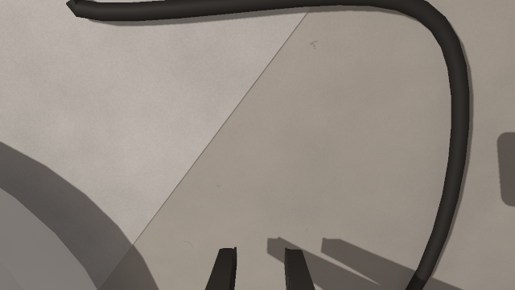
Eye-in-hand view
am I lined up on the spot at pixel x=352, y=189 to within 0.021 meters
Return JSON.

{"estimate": false}

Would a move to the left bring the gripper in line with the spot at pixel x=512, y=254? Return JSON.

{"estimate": false}

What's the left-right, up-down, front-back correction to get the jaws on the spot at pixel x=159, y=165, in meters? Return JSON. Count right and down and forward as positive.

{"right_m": -0.05, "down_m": -0.03, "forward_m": 0.02}

